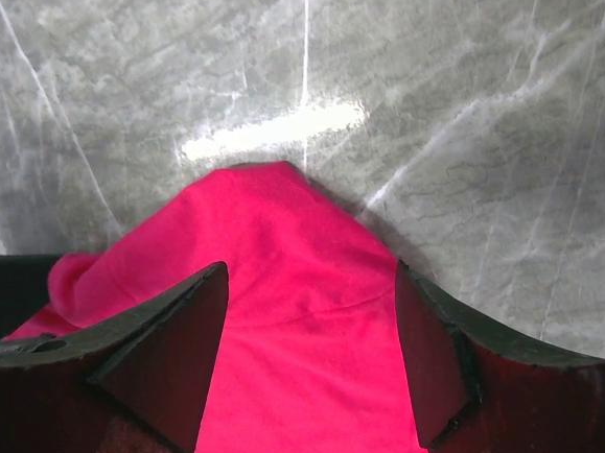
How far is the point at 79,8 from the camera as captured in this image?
0.22 m

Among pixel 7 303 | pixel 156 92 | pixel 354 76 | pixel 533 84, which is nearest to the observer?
pixel 533 84

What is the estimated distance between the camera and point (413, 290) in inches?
4.46

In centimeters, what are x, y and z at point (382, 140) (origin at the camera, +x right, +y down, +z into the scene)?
(3.7, -3.9, 18.6)

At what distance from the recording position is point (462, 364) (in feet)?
0.24

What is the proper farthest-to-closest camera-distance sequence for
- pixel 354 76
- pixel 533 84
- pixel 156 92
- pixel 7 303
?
pixel 7 303 → pixel 156 92 → pixel 354 76 → pixel 533 84

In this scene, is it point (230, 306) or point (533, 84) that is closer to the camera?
point (533, 84)

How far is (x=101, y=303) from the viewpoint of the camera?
0.24 meters

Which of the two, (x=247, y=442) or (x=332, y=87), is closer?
(x=332, y=87)

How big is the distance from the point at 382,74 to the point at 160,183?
13.7cm

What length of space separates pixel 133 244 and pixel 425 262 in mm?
156

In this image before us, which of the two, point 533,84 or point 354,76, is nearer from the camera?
point 533,84

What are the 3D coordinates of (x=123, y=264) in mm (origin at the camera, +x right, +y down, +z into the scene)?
(-99, 21, 232)

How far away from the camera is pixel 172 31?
20.7 centimetres

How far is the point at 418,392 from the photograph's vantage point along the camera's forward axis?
10.9 centimetres

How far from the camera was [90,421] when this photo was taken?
65 mm

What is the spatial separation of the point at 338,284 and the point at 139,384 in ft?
0.41

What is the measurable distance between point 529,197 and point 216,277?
0.437ft

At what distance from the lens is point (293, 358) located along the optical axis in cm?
23.3

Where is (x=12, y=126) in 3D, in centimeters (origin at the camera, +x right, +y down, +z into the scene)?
(-18.3, -6.3, 26.5)

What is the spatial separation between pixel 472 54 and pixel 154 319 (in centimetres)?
15.4

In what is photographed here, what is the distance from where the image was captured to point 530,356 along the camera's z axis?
0.06 metres

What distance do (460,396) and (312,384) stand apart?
0.575 feet
